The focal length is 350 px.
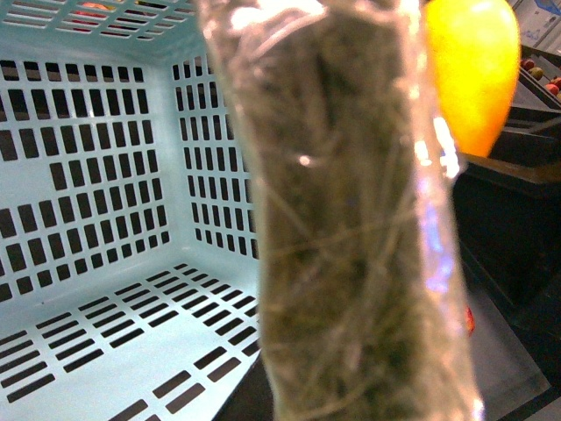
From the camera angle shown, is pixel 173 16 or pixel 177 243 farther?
pixel 177 243

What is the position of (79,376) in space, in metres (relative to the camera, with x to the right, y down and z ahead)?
(-0.135, 0.108, 0.232)

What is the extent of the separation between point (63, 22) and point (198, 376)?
0.835 feet

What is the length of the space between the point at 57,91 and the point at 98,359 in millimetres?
209

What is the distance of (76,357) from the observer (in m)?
0.247

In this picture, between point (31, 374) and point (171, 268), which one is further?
point (171, 268)

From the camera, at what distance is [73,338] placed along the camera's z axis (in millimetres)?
263

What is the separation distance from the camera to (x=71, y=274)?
0.991ft

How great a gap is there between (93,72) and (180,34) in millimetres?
81

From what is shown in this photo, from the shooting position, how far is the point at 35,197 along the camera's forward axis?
0.906ft

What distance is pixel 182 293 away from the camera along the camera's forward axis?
1.033 ft

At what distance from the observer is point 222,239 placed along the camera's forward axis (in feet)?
1.126

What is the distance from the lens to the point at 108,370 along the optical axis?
23.7cm

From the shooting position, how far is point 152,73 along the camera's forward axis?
0.319 meters

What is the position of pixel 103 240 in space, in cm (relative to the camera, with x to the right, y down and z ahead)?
(-16.3, 2.3, 32.1)

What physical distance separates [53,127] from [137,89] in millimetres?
77

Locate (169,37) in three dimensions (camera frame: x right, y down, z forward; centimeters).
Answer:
(-8.8, -14.1, 27.6)

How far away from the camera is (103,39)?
0.873 feet

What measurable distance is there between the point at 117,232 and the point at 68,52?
0.156 metres

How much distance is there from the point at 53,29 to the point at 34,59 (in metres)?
0.030

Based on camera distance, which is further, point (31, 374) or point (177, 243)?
point (177, 243)
